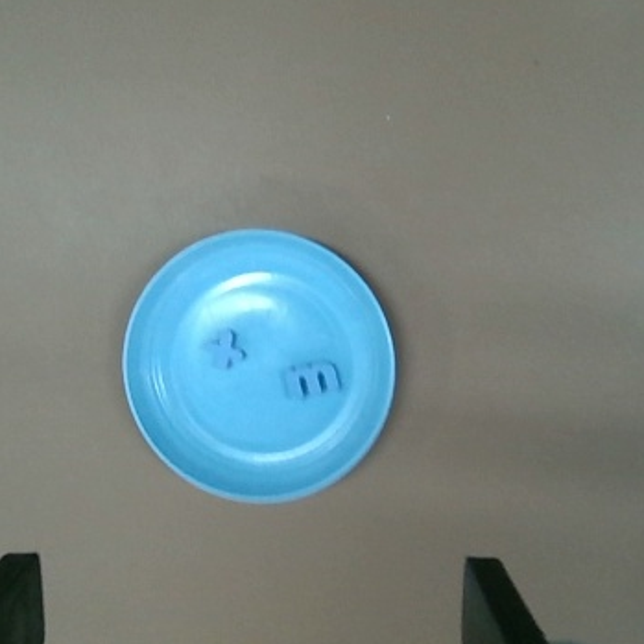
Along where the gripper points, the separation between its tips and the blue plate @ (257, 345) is 38 centimetres.
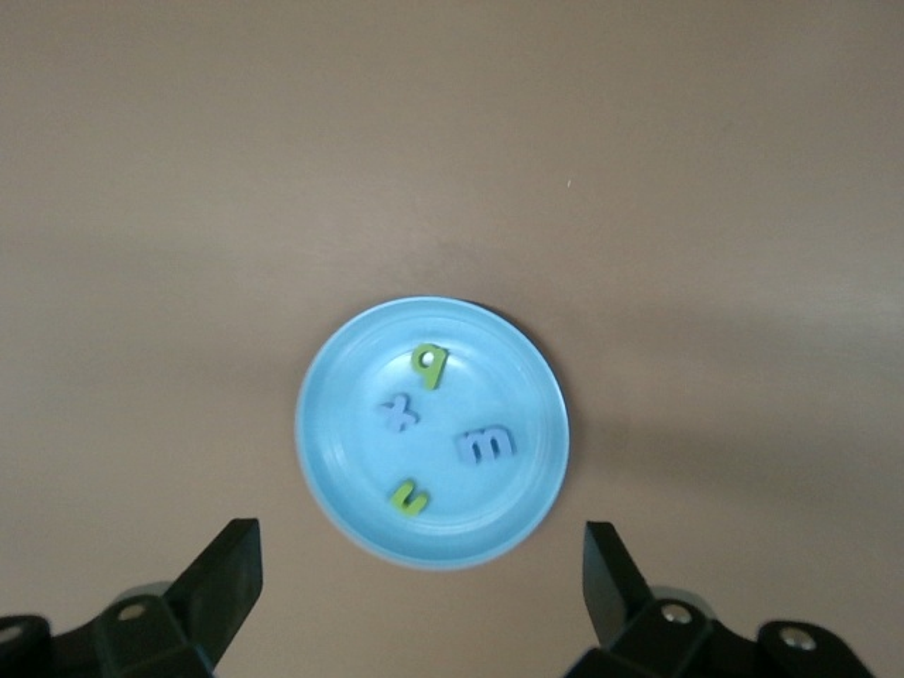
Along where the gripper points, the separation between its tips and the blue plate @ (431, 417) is 25 centimetres.
